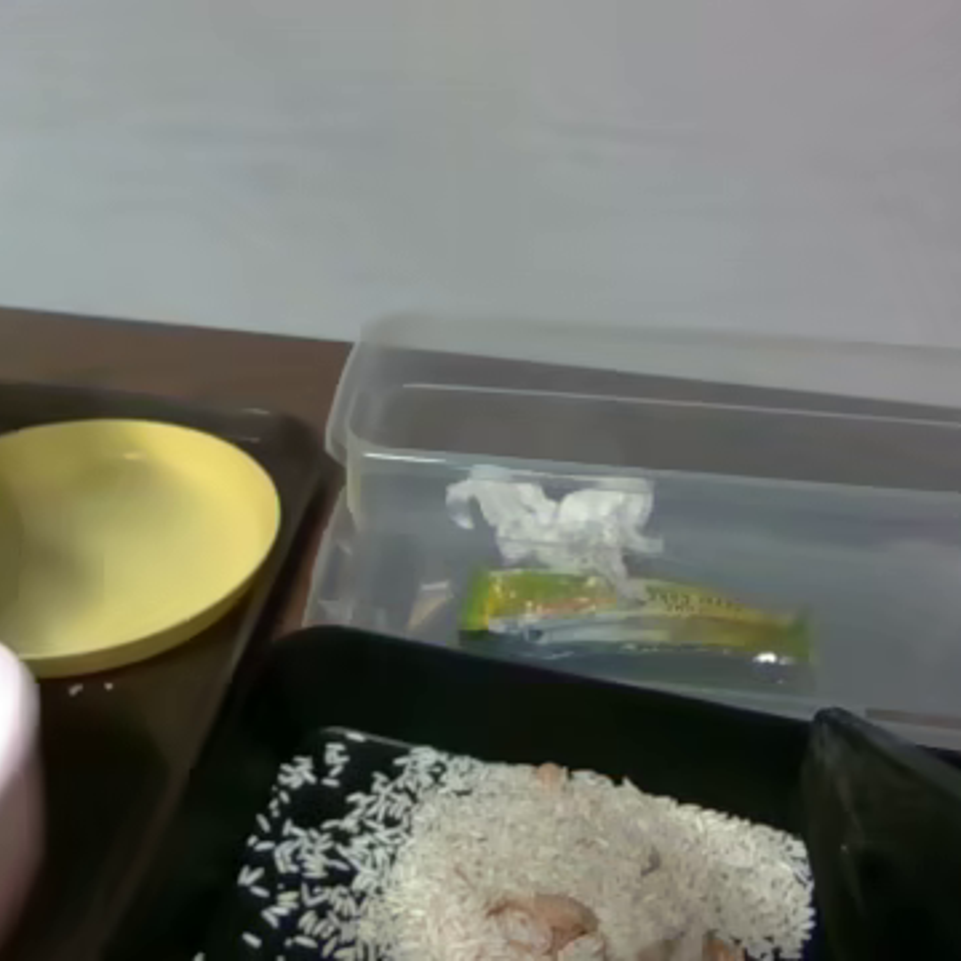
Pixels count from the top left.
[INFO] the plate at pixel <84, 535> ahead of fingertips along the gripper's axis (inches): 11
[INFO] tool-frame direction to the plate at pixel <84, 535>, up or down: down
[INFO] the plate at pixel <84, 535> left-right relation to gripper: left
